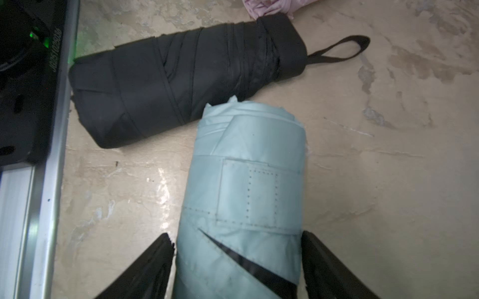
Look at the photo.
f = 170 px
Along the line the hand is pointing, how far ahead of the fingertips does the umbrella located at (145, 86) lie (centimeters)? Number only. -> 4.4
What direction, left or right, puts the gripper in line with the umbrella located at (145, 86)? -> left
